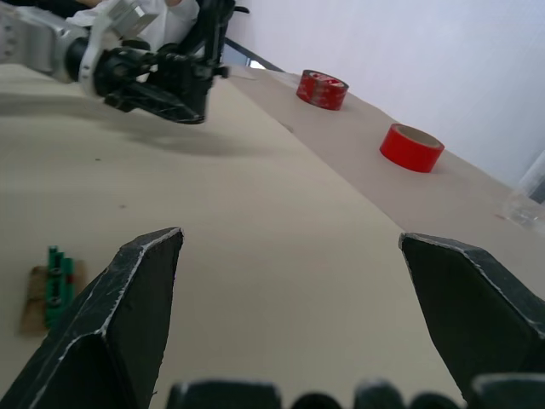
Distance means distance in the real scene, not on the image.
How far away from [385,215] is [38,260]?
1.059ft

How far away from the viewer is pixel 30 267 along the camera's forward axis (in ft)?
0.638

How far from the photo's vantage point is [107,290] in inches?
2.52

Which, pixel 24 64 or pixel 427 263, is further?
pixel 24 64

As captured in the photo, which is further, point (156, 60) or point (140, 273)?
point (156, 60)

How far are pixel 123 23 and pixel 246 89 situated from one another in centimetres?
33.2

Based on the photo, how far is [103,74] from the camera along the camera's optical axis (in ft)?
1.073

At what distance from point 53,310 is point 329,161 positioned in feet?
1.199

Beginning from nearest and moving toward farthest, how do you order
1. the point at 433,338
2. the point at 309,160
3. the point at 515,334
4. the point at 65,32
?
the point at 515,334
the point at 433,338
the point at 65,32
the point at 309,160

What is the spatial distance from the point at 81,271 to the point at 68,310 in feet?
0.533

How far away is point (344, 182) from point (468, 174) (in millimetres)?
323

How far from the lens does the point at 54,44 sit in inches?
12.90

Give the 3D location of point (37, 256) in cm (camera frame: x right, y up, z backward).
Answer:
(-14.4, -3.0, -20.2)

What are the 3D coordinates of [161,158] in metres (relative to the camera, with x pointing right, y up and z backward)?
(-0.113, 0.050, -0.338)

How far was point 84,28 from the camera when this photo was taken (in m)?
0.345

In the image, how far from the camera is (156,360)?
0.255 feet

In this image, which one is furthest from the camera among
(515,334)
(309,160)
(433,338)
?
(309,160)

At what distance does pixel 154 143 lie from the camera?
1.178ft

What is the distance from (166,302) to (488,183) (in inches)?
25.62

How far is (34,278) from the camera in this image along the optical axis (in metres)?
0.188

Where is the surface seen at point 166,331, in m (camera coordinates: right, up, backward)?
(-0.028, -0.032, -0.087)

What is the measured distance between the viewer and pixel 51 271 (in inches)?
7.14

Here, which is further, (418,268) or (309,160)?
(309,160)
